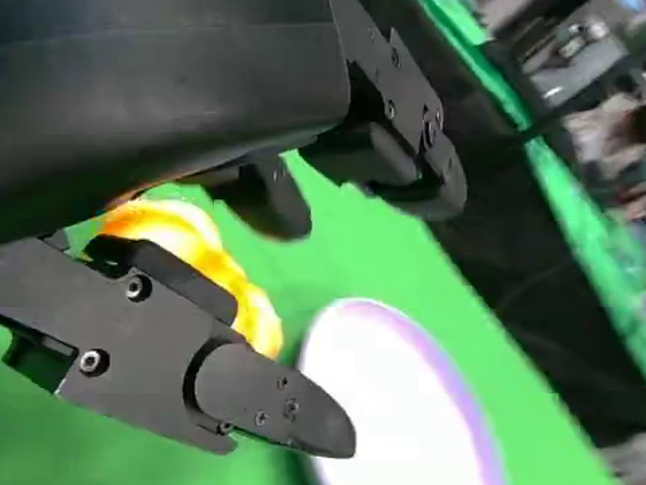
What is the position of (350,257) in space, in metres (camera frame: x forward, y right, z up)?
(0.455, 0.024, -0.014)

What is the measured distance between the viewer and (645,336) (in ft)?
3.007

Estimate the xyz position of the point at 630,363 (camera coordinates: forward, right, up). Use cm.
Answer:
(94.2, 57.6, -22.6)

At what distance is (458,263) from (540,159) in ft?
0.846

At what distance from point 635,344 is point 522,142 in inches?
16.77

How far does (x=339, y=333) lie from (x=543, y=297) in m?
0.763

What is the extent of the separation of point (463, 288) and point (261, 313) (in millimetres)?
371

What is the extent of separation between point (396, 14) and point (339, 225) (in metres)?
0.712

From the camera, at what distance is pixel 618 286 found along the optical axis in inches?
37.14

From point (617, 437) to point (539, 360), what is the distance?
218 millimetres

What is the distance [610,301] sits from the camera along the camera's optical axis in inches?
36.58

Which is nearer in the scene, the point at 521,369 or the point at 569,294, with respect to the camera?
the point at 521,369

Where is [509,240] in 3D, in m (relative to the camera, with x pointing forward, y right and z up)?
(1.002, 0.359, 0.004)

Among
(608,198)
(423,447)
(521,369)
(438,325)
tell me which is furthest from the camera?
(608,198)

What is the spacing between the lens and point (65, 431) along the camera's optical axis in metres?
0.208

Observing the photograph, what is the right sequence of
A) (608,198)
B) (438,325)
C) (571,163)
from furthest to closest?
(608,198)
(571,163)
(438,325)

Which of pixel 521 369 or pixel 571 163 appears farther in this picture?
pixel 571 163

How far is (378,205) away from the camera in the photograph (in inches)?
22.46

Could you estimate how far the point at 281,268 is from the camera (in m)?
0.374

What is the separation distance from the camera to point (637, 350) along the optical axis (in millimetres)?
924

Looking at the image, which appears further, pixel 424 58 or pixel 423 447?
pixel 424 58

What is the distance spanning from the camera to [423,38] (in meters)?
1.002

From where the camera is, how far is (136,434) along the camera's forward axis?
0.745ft
